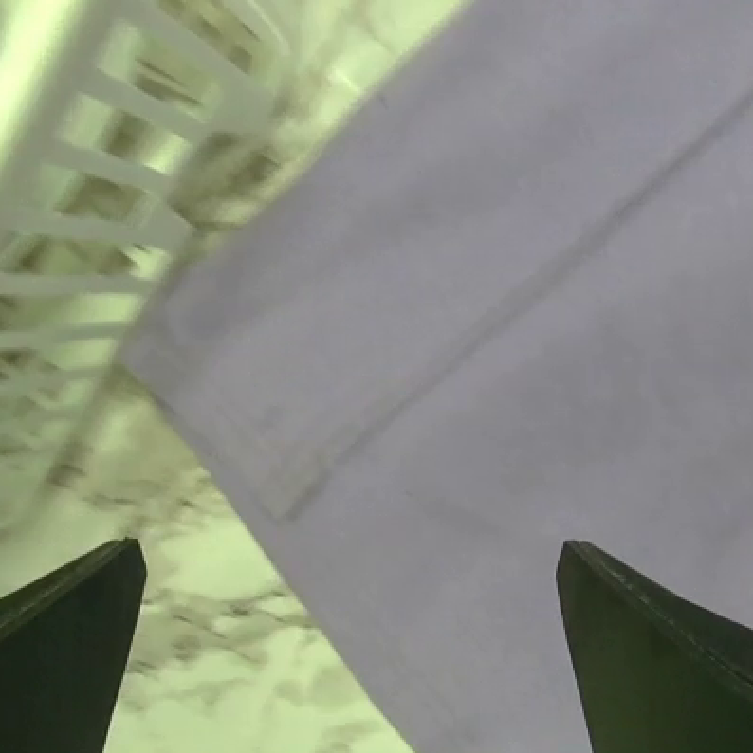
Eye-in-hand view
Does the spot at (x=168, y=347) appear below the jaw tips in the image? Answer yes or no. No.
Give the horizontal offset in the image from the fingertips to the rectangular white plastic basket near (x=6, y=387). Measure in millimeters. 130 mm left or so.
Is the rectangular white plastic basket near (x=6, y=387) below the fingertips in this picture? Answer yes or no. No.
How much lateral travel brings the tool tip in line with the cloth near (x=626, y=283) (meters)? It comes to 0.103 m right.
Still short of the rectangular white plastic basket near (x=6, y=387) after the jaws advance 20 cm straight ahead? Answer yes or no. no
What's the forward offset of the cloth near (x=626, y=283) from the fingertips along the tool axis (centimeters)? Close to 15.8 cm.
